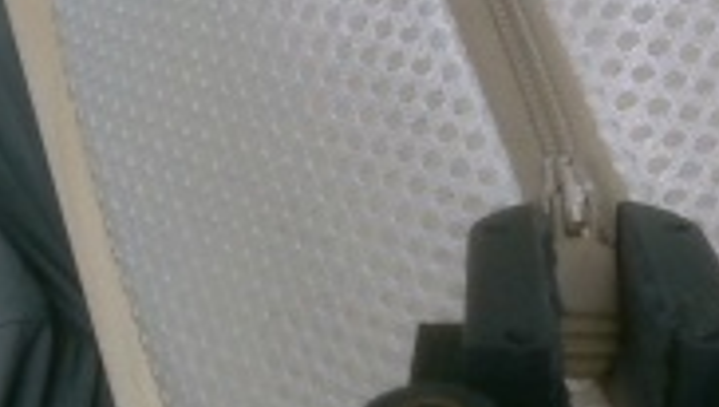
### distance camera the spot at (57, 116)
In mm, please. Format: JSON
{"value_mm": 207}

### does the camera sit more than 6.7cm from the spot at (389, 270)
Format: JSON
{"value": true}

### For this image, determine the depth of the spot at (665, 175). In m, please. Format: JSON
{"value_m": 0.112}

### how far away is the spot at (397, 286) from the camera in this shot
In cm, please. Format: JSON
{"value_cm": 11.5}

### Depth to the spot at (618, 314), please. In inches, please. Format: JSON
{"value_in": 3.6}

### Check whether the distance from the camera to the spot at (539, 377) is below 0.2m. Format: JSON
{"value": true}

